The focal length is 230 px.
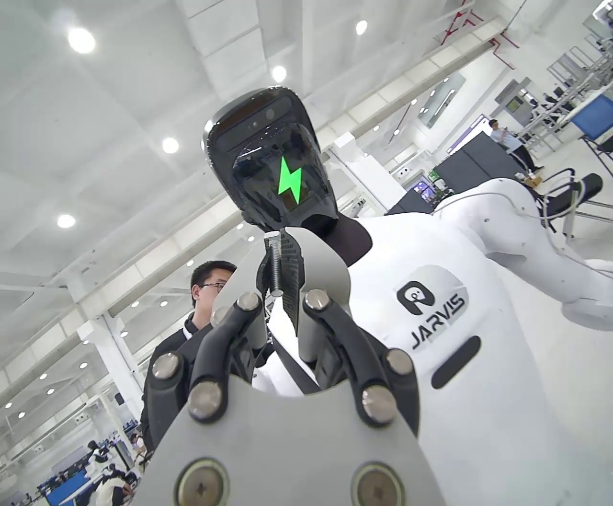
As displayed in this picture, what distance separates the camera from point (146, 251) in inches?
195.64

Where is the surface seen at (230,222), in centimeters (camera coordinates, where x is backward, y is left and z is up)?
(-500.3, 138.6, 50.9)

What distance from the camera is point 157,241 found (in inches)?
196.16

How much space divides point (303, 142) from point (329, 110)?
17.805 ft

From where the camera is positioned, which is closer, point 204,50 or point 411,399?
point 411,399

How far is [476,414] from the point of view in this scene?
21.7cm

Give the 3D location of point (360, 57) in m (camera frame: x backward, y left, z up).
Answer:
(-4.183, -1.284, 3.621)

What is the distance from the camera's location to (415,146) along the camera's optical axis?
620.3cm

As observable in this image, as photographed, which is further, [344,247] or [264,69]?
[264,69]

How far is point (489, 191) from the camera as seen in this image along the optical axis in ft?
1.06

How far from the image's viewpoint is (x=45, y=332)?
4.79 m

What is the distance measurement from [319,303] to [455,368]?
22.5 cm

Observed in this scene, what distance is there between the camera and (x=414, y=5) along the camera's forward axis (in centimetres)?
373.3

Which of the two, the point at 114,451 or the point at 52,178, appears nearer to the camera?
the point at 52,178

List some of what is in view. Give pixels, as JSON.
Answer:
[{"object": "bolt", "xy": [273, 265]}]

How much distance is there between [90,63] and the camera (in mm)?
2329

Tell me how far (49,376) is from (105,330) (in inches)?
90.69

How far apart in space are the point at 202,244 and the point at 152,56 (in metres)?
3.31
